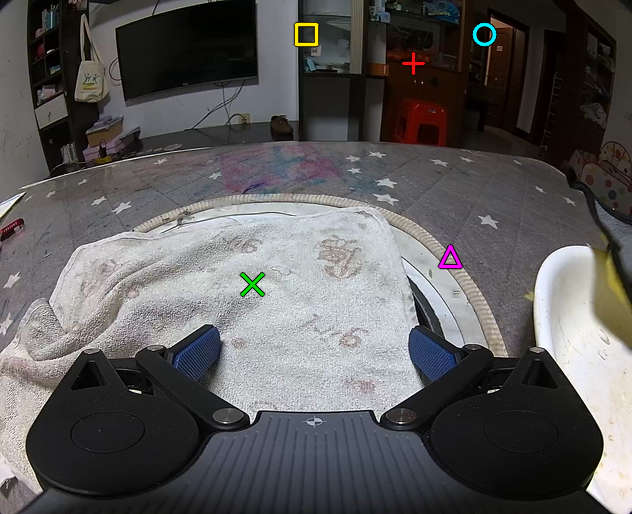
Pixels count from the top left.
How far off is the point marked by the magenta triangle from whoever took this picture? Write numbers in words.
twenty-two centimetres
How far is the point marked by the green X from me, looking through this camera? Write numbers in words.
twenty centimetres
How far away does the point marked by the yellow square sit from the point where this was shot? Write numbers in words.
one hundred forty-four centimetres
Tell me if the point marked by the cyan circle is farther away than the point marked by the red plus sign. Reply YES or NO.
YES
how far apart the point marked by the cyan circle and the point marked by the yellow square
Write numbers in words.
three hundred seventy-one centimetres
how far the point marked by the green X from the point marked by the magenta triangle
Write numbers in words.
fifteen centimetres
